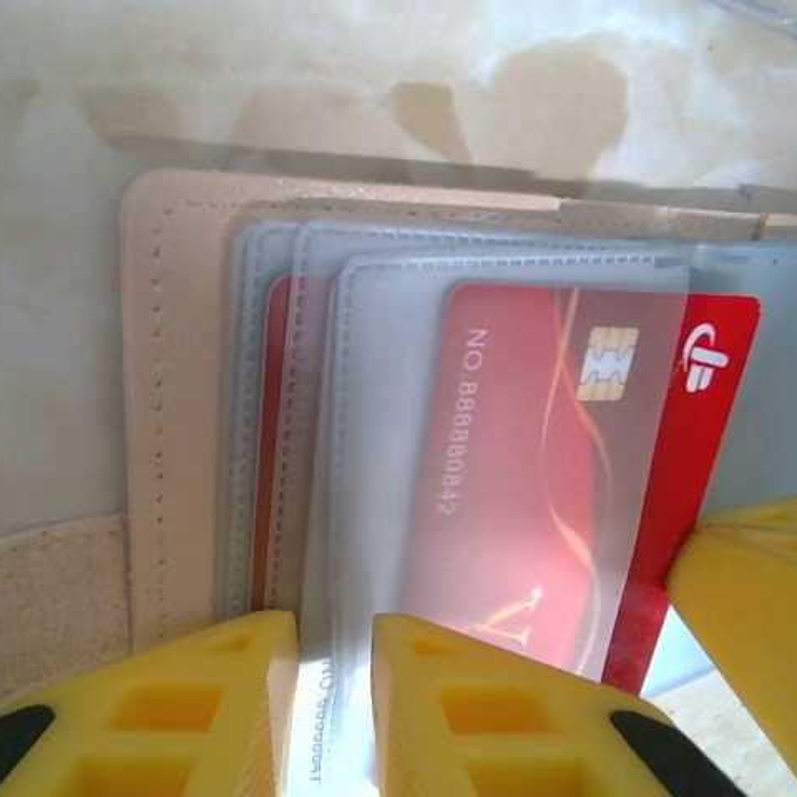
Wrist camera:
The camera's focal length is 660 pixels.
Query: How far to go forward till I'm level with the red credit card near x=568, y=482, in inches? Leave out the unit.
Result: 0.7
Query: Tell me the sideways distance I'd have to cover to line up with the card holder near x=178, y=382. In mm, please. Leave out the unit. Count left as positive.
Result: +19
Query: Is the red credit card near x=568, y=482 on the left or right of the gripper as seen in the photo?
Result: right
